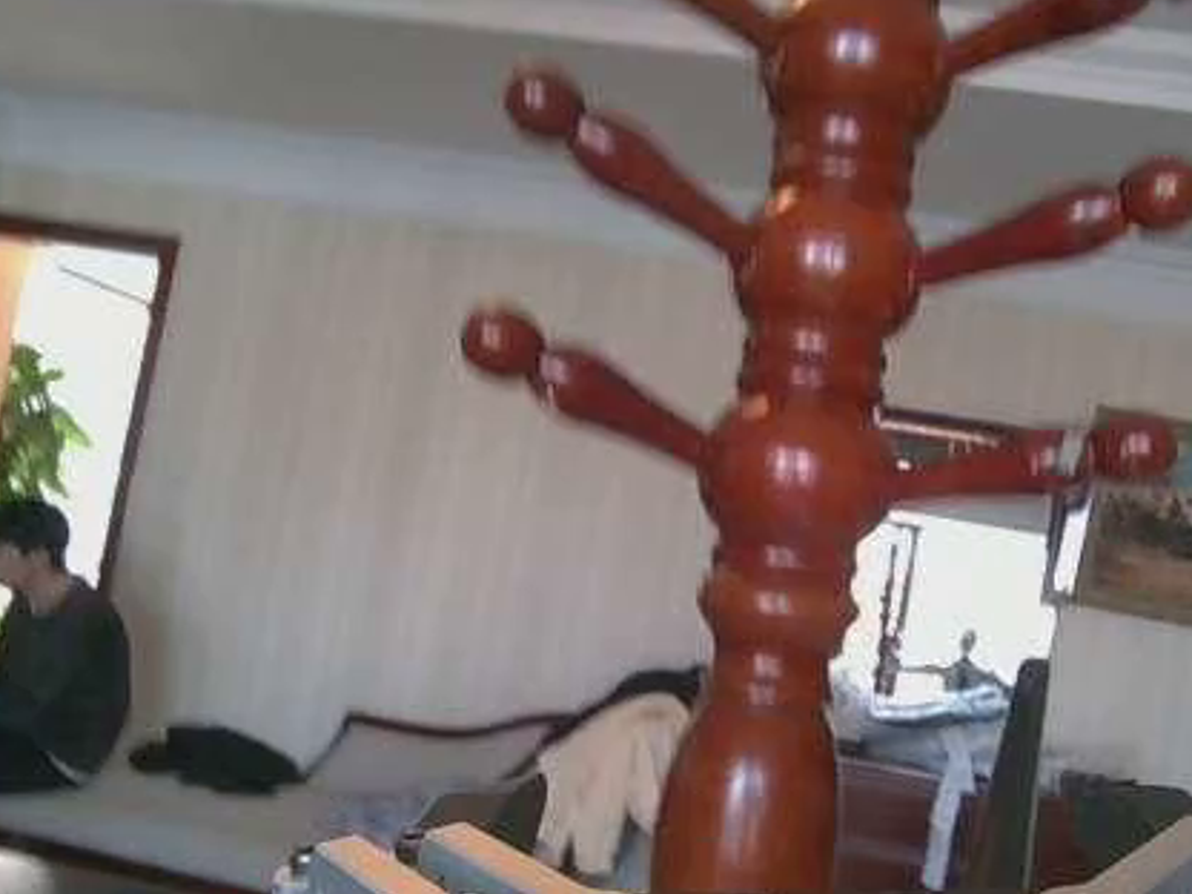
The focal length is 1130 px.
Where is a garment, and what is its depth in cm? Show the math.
Location: (50, 686)
Opposite edges: (14, 729), (84, 581)
Span in the image = sqrt((84 - 14)^2 + (729 - 581)^2) = 164 px
Real span ≈ 42.9 cm
Depth = focal length * real span / span in the image = 1130 * 42.9 / 164 = 295.6 cm
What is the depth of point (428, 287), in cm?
380.6
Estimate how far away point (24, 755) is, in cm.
304.2
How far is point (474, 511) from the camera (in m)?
3.734
